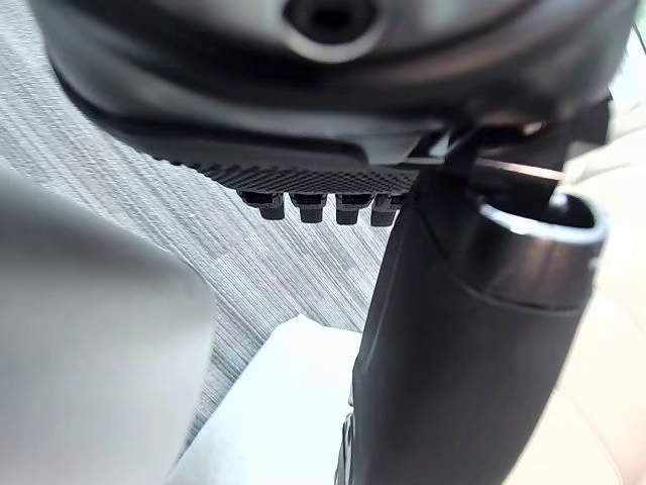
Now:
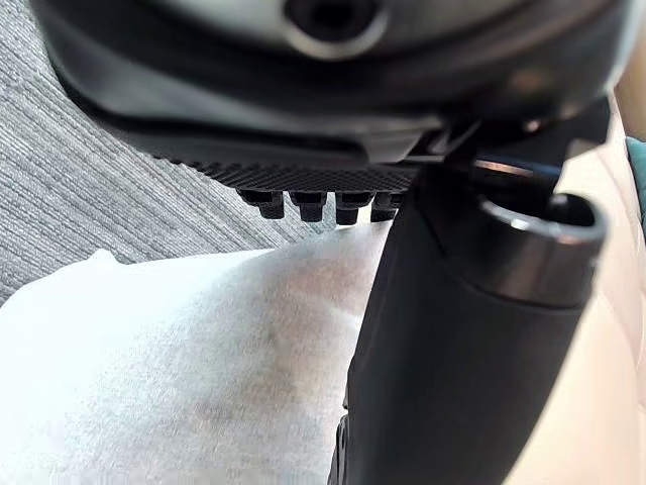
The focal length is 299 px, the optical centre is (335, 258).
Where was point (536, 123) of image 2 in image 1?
on the gripper
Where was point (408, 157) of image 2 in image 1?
on the gripper
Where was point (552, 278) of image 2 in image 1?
on the gripper
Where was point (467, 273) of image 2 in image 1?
on the gripper
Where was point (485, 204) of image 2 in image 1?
on the gripper
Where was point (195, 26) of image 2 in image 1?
on the gripper
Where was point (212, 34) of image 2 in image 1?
on the gripper
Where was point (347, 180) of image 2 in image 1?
on the gripper
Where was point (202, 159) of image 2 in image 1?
on the gripper
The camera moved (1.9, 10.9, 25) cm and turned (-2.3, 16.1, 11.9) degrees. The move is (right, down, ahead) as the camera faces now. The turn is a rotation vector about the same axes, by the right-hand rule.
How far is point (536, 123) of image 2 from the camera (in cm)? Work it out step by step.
Match in image 1: it moves with the camera, so can't triangulate
Estimated depth ≈ 4.7 cm
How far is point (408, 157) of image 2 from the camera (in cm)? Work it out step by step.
Match in image 1: it moves with the camera, so can't triangulate
Estimated depth ≈ 5.5 cm
